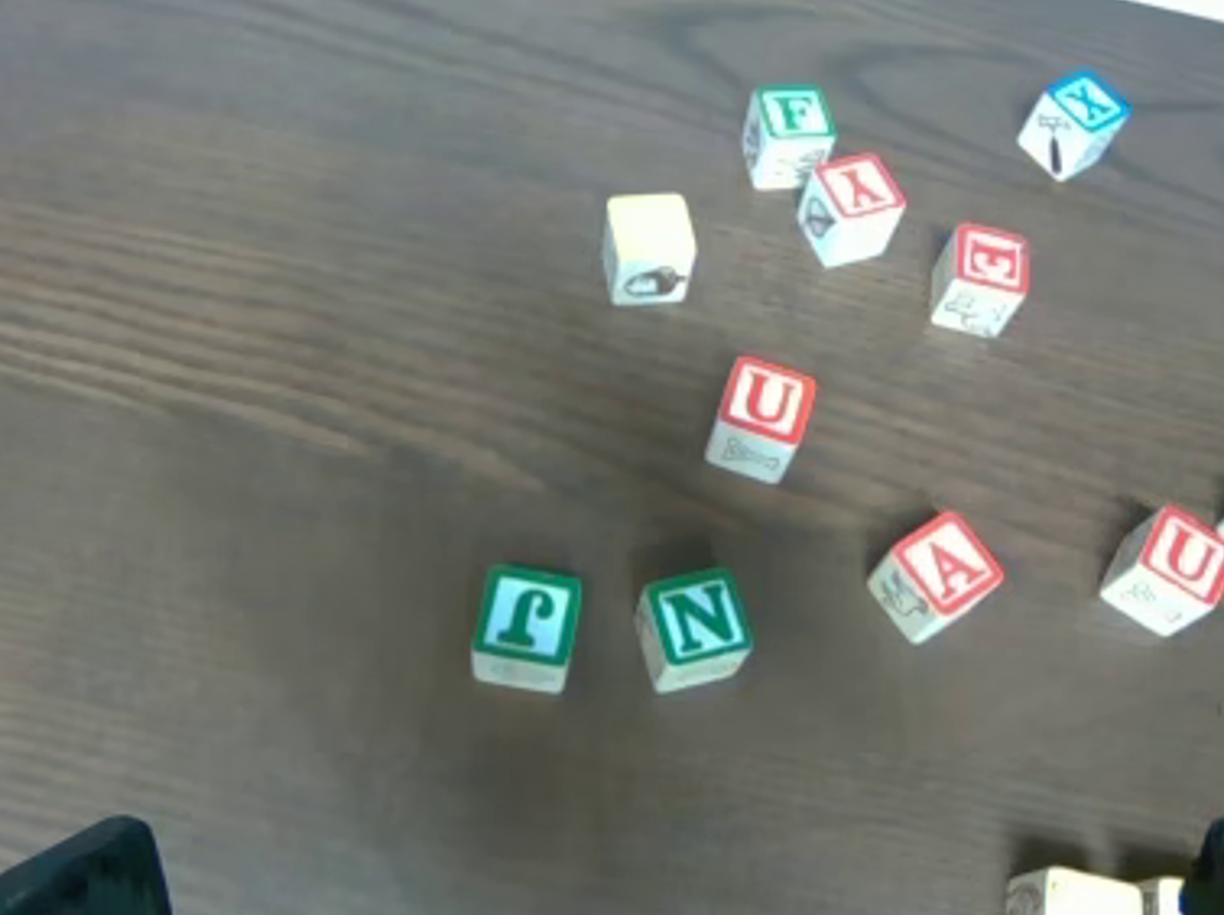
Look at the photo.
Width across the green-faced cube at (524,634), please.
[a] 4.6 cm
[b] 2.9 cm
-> b
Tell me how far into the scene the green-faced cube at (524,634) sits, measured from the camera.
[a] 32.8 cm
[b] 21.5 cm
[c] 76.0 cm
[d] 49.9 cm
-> a
